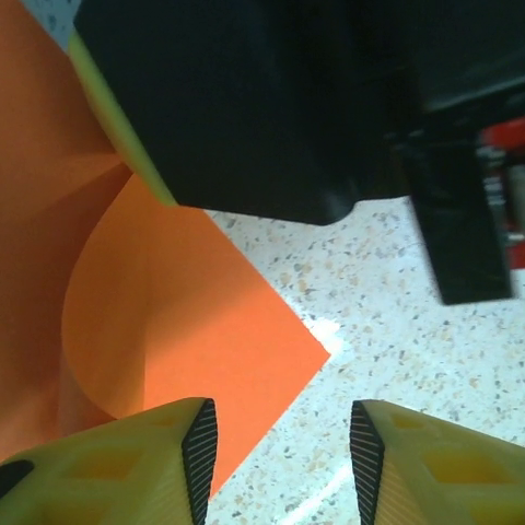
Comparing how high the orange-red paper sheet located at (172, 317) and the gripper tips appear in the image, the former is higher.
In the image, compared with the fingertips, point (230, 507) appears lower.
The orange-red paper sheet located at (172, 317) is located 50mm from the end effector's fingertips.
